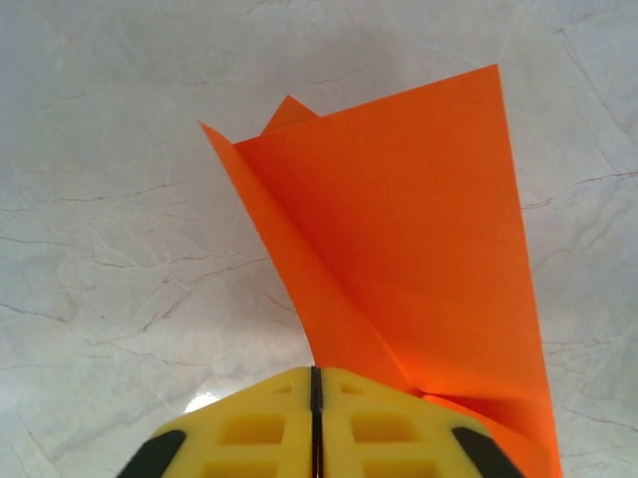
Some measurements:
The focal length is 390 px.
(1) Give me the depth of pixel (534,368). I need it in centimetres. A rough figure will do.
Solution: 13 centimetres
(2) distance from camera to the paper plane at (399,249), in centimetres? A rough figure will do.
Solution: 12 centimetres
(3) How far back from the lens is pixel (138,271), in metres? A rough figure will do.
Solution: 0.14 metres
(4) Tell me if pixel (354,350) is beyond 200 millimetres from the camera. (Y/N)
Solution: N
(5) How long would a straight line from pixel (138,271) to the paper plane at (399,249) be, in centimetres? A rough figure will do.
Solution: 9 centimetres
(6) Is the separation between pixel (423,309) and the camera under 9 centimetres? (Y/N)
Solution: N
